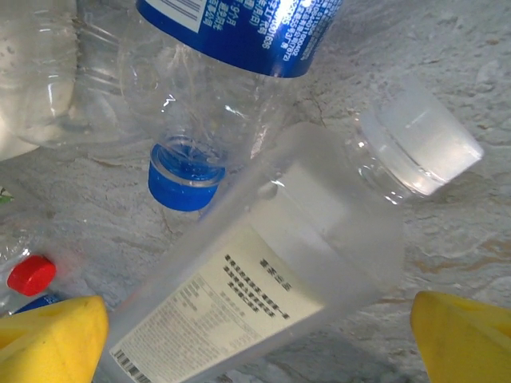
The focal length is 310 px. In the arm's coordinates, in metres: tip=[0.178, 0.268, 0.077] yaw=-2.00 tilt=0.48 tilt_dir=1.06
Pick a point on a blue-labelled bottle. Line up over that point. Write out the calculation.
Blue-labelled bottle: at (239, 32)
Where the gripper would land: (264, 302)
Offset right in the picture ≈ -0.009 m
Offset up in the picture ≈ 0.075 m
Picture right, in the arm's axes = (cos(yaw), sin(yaw)) = (cos(-2.00), sin(-2.00)) = (-0.416, -0.909)
Picture up, in the arm's axes = (-sin(yaw), cos(yaw)) = (0.909, -0.416)
Move = offset right × picture right + offset up × picture up = -0.009 × (-0.416, -0.909) + 0.075 × (0.909, -0.416) = (0.072, -0.023) m
Target = tip + move = (0.178, 0.268) + (0.072, -0.023) = (0.250, 0.245) m
Length of the move = √(0.072² + (-0.023)²) = 0.076 m
Already lined up (within 0.02 m)? 0.076 ≥ 0.02, so no
